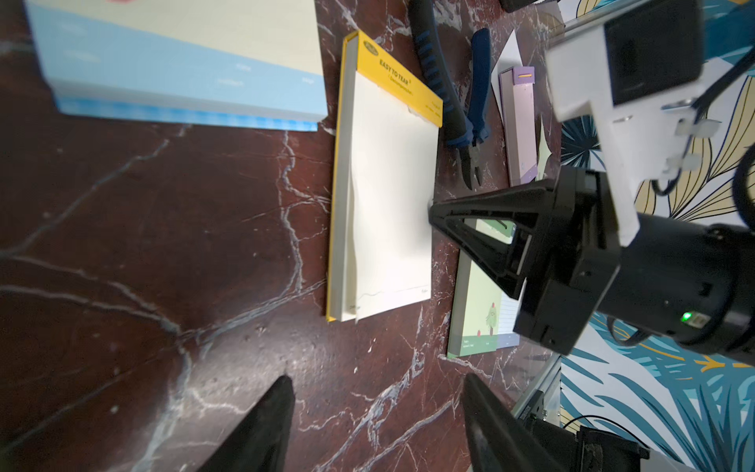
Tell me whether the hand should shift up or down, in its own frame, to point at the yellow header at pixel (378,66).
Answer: Up.
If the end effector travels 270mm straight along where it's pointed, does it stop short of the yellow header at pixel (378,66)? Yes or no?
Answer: No.
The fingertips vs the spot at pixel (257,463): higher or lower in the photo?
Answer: Higher.
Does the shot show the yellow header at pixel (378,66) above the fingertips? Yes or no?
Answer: Yes.
